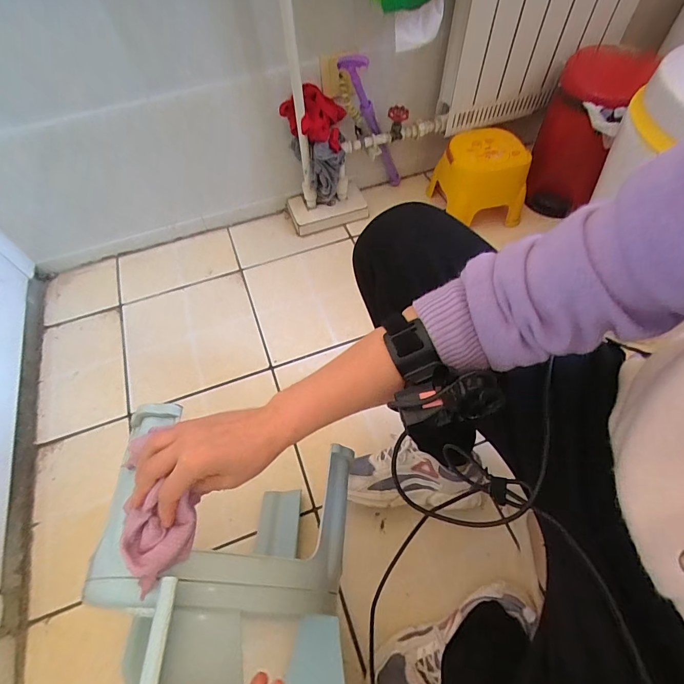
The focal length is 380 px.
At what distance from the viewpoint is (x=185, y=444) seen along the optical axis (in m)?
0.334

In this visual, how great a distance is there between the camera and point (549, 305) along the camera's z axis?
264 millimetres

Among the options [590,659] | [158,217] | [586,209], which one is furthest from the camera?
[158,217]

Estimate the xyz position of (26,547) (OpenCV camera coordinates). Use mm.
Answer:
(-566, 369, 686)

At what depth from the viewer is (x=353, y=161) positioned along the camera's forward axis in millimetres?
1017

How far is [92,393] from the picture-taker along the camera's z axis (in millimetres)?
847

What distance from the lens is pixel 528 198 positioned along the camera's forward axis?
3.499ft

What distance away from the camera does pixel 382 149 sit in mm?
1003

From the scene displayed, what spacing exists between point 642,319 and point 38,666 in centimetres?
93.5

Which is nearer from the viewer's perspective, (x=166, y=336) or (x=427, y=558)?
(x=427, y=558)

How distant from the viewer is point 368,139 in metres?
0.950

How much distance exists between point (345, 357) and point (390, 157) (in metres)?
0.886

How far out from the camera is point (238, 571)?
375 millimetres

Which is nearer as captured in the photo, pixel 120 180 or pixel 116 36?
pixel 116 36

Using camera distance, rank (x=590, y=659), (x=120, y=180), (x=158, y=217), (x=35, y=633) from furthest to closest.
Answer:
(x=158, y=217) > (x=120, y=180) > (x=35, y=633) > (x=590, y=659)

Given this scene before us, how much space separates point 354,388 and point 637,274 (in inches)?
8.26

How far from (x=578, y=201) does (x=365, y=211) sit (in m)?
0.597

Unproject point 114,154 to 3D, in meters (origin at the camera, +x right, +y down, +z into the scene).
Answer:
(-0.510, -0.420, 0.857)

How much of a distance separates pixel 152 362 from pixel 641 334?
89.6cm

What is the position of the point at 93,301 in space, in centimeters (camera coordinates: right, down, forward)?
(-63.4, -10.4, 97.5)

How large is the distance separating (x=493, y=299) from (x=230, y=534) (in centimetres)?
61.7

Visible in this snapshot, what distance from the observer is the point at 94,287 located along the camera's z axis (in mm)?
996

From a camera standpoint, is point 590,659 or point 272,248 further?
point 272,248
